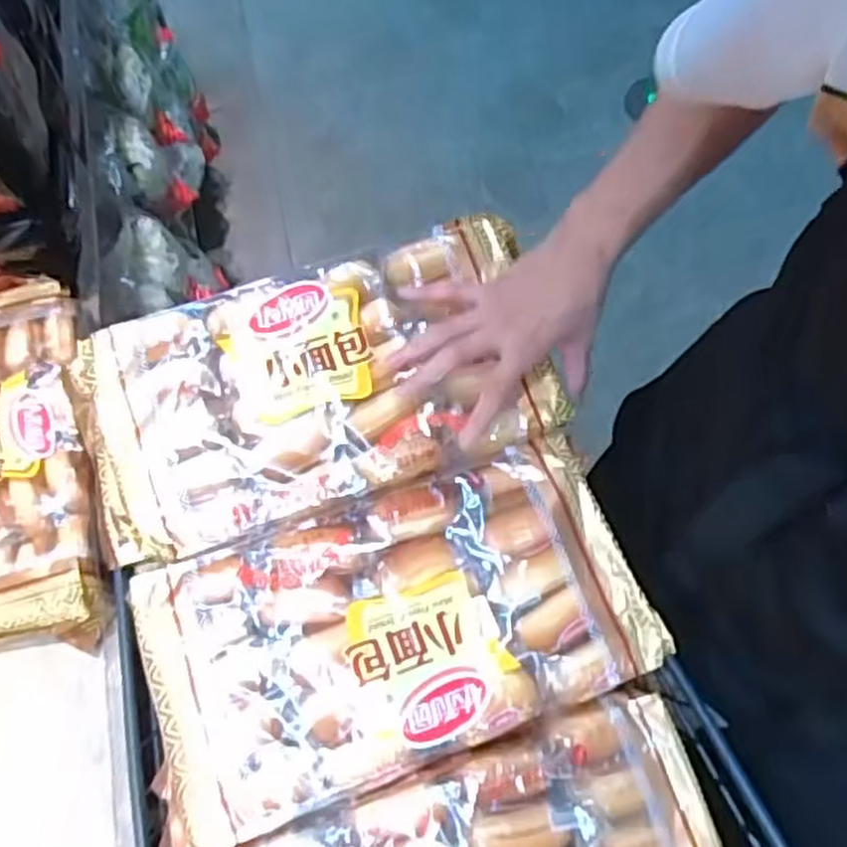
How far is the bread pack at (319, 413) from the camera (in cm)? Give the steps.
Endpoints: (101, 510), (555, 371)
True size ~ 36.8 cm
Size in pixels = sqrt((555 - 101)**2 + (510 - 371)**2) = 475 px
Focal length ~ 740 px
Depth = focal length * true size / size in pixels = 740 * 36.8 / 475 = 57.3 cm
